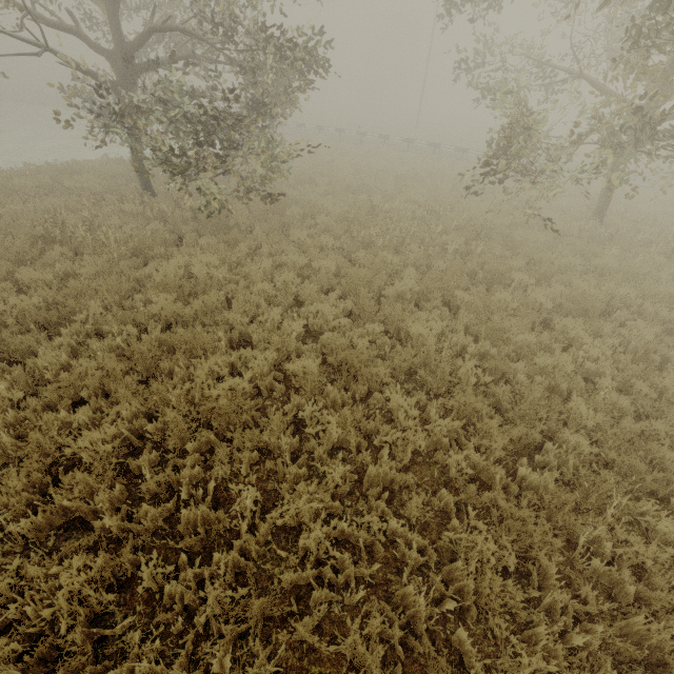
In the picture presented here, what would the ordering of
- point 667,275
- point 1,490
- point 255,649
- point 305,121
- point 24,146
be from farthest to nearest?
point 305,121 > point 24,146 > point 667,275 > point 1,490 > point 255,649

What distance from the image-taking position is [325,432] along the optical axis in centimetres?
434

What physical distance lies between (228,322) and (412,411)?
3.84m

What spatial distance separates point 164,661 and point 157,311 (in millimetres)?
5153

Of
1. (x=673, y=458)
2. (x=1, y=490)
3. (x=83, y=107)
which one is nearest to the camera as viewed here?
(x=1, y=490)

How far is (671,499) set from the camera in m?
4.10

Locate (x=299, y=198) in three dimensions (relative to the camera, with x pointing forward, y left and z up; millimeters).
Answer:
(12320, 1367, 5063)

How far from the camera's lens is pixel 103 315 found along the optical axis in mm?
6043

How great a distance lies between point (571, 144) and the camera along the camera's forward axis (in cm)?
860

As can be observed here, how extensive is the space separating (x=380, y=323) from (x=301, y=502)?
12.4ft

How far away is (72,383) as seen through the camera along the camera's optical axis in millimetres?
5133

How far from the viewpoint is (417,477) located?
432 centimetres

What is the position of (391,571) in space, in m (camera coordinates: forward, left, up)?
(3.46, -0.56, -2.41)

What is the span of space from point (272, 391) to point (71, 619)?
3.19 m

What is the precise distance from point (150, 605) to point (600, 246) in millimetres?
12657

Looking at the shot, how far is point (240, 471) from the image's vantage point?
425cm

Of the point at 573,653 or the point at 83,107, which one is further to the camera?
the point at 83,107

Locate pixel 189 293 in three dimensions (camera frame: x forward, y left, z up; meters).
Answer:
(7.34, 3.22, 0.95)

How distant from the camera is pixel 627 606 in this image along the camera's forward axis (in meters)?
3.33

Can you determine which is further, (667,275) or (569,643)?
(667,275)

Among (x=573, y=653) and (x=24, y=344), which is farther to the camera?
(x=24, y=344)

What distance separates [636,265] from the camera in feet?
27.9

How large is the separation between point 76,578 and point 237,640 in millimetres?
1465
